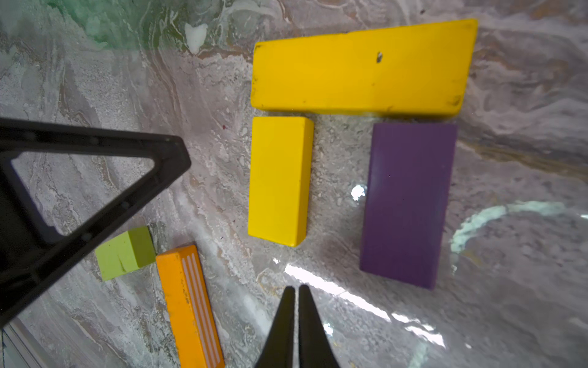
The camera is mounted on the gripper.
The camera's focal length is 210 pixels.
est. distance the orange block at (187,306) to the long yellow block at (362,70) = 16.9 cm
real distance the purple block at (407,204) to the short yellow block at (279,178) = 5.8 cm
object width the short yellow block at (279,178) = 3.2 cm
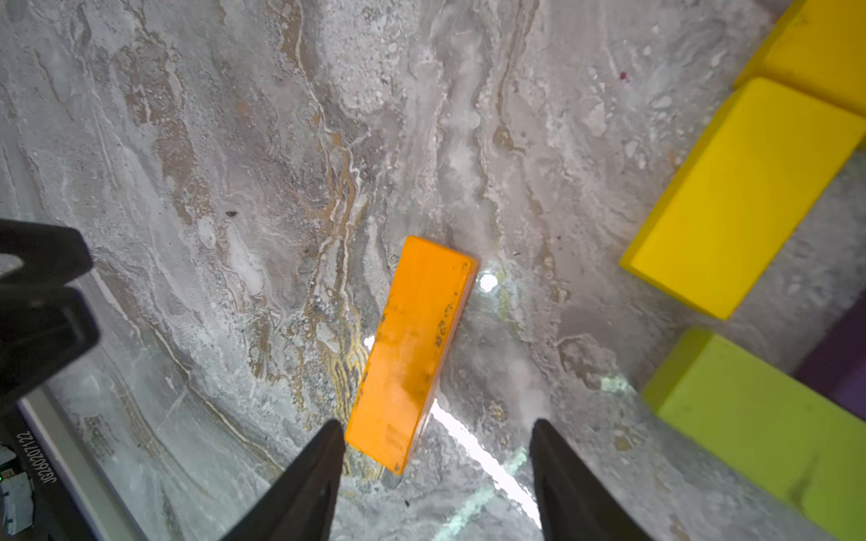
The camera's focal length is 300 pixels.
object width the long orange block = 3.0 cm
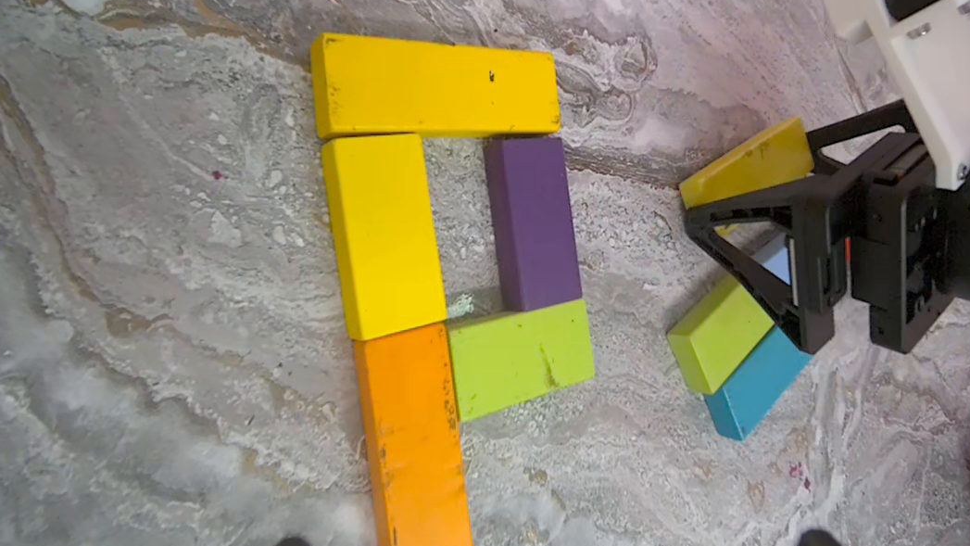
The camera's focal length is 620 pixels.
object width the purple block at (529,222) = 3.1 cm
